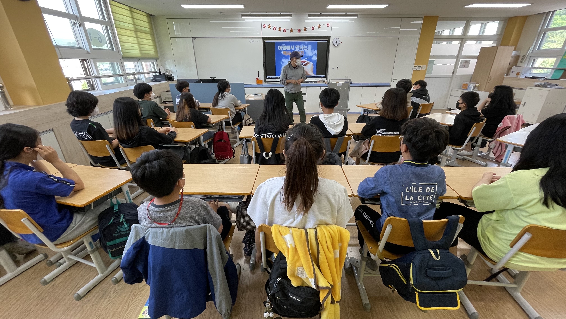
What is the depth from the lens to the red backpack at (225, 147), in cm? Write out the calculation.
Edges: (223, 131), (223, 159)
Physical size across the view ≈ 38.8 cm
Size in the image = 159 − 131 = 28 px
Focal length ≈ 220 px
Distance = focal length × physical size ÷ size in the image = 220 × 38.8 ÷ 28 = 304.9 cm
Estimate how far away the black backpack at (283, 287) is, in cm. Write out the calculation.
Edges: (272, 265), (318, 314)
Physical size across the view ≈ 31.2 cm
Size in the image = √((318 − 272)² + (314 − 265)²) = 67 px
Distance = focal length × physical size ÷ size in the image = 220 × 31.2 ÷ 67 = 102.4 cm
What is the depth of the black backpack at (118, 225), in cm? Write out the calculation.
Edges: (136, 204), (109, 255)
Physical size across the view ≈ 35.8 cm
Size in the image = √((136 − 109)² + (255 − 204)²) = 58 px
Distance = focal length × physical size ÷ size in the image = 220 × 35.8 ÷ 58 = 135.8 cm
